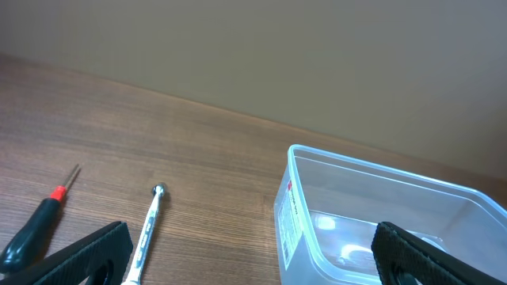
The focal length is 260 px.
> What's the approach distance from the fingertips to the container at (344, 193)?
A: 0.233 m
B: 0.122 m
A
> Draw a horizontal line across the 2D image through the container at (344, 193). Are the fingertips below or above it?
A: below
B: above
A
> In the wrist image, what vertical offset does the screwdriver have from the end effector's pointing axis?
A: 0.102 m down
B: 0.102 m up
A
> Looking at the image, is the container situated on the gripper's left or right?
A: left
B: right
B
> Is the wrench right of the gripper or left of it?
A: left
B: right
A
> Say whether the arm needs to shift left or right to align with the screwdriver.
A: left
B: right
A
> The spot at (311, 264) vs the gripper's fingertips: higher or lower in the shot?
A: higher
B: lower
B
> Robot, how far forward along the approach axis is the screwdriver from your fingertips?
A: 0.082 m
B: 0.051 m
A
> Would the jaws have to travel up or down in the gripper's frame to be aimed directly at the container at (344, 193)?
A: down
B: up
A
